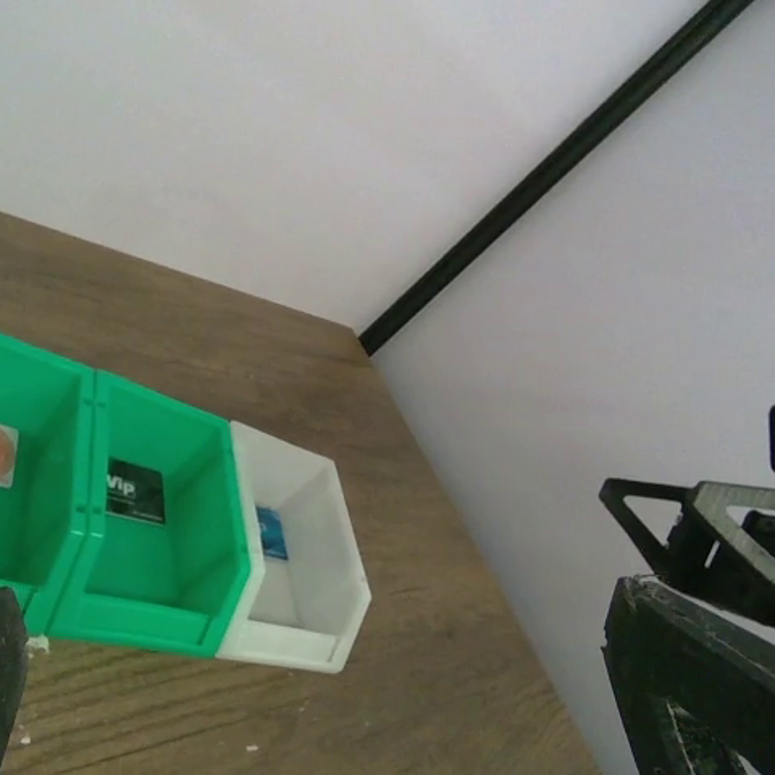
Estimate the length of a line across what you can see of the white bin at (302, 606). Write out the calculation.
Real span: about 18.6 cm
Edge pixels: (292, 667), (304, 451)
Apparent span = sqrt((304 - 292)^2 + (667 - 451)^2) = 216 px
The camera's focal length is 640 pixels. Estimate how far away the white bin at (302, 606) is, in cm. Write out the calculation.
Depth = focal length * real span / apparent span = 640 * 18.6 / 216 = 55.1 cm
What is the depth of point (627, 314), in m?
0.824
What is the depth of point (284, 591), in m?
0.556
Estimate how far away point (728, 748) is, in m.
0.076
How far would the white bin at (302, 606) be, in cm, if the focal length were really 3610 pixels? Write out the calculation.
Depth = focal length * real span / apparent span = 3610 * 18.6 / 216 = 310.9 cm
